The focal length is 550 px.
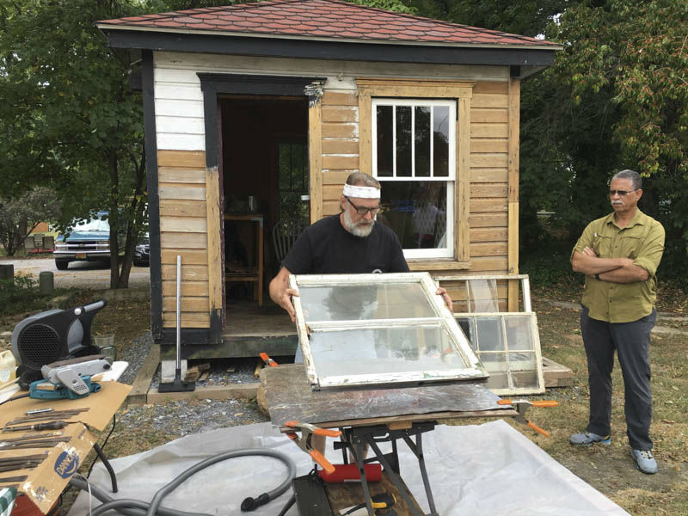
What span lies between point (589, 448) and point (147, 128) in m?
4.50

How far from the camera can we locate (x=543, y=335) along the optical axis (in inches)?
301

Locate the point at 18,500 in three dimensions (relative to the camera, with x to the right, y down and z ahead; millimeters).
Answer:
(-1209, 899, 2041)

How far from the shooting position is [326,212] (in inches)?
214

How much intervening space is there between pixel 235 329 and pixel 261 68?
8.54 ft

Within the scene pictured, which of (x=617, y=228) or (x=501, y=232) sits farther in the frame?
(x=501, y=232)

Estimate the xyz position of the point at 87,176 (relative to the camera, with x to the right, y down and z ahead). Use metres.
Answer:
(-5.07, -1.60, 10.84)

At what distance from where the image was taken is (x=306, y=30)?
5.08 metres

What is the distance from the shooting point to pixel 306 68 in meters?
5.31

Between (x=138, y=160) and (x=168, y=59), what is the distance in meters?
7.79

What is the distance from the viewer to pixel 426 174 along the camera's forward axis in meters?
5.67

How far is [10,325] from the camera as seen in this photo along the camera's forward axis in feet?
26.8

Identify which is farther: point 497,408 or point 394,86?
point 394,86

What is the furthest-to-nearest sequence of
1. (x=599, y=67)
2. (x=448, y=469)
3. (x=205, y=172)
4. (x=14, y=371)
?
(x=599, y=67) → (x=205, y=172) → (x=448, y=469) → (x=14, y=371)

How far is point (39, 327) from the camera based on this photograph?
9.07ft

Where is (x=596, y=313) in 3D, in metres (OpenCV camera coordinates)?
(1.72, 0.38, 3.75)

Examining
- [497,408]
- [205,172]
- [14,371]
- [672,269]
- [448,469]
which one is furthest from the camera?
[672,269]

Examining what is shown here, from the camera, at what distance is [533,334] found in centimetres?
520

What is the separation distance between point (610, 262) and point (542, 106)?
9662 millimetres

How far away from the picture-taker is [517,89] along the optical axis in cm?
565

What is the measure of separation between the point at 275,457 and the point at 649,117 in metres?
7.20

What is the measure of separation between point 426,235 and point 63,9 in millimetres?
6817
